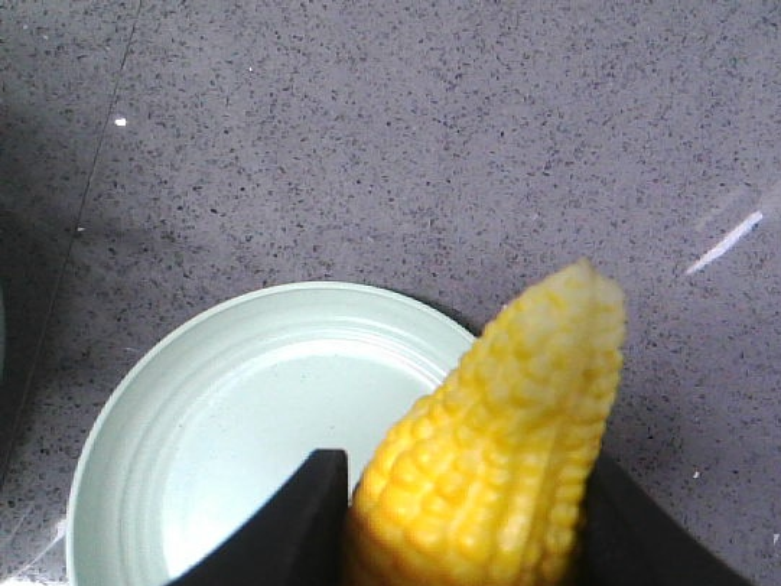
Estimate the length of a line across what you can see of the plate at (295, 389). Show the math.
Actual size ≈ 17.1 cm
Edges: (69, 511), (439, 313)
Size in the image = √((439 − 69)² + (511 − 313)²) = 420 px
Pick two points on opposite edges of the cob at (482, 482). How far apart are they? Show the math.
Actual size ≈ 3.1 cm
Edges: (373, 460), (581, 502)
Size in the image = √((581 − 373)² + (502 − 460)²) = 212 px
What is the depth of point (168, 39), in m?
0.376
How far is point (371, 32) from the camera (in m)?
0.390
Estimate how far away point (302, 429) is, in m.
0.325
